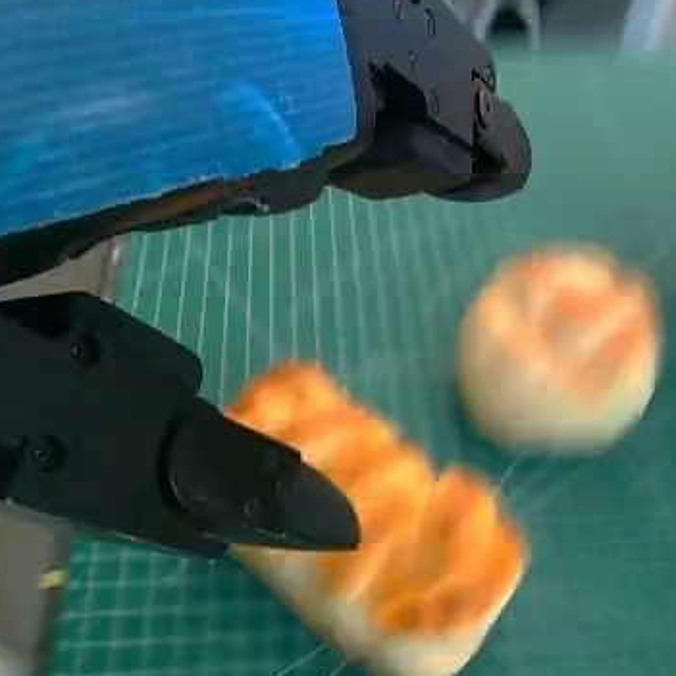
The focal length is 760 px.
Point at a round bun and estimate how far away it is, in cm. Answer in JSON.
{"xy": [559, 349], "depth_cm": 26.5}
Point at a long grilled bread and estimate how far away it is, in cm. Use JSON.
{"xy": [378, 547], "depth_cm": 19.9}
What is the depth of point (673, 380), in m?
0.319
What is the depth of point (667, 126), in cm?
42.9
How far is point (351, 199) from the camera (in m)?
0.374
